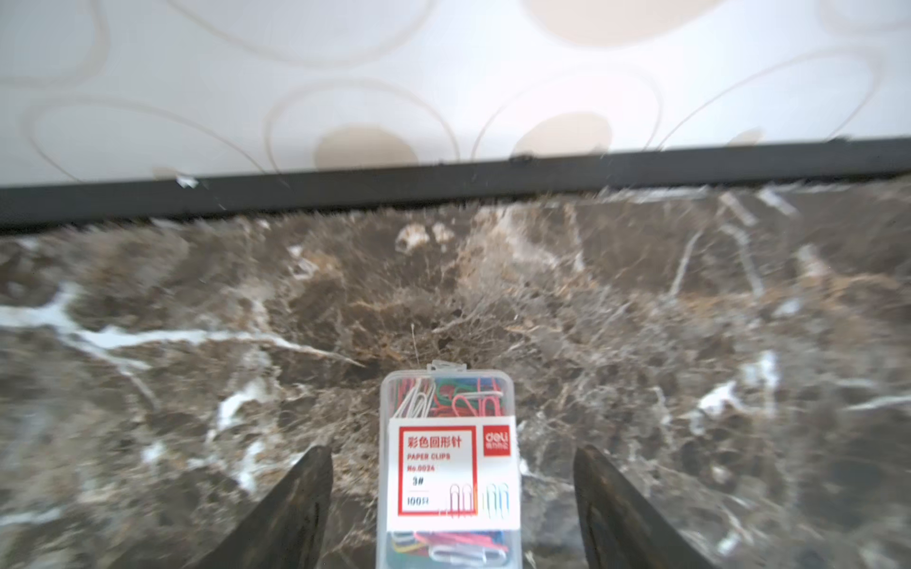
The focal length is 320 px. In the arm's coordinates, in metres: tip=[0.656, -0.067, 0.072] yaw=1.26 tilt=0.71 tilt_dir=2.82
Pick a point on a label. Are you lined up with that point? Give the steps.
Label: pixel (453, 489)
Where the gripper would land if lowered vertically: (451, 444)
Gap right in the image ≈ 0.000 m
Gap up in the image ≈ -0.015 m
Image right, in the arm's axes = (cos(yaw), sin(yaw)) = (cos(1.26), sin(1.26)) = (0.306, 0.952)
Image up, in the arm's axes = (-sin(yaw), cos(yaw)) = (-0.952, 0.306)
Move = gap right · image right + gap up · image up = 0.000 · (0.306, 0.952) + (-0.015) · (-0.952, 0.306) = (0.014, -0.005) m
New position = tip + move = (0.656, -0.067) + (0.014, -0.005) = (0.670, -0.072) m
Length of the move = √(0.014² + (-0.005)²) = 0.015 m
Lined up (within 0.02 m)? 0.015 < 0.02, so yes
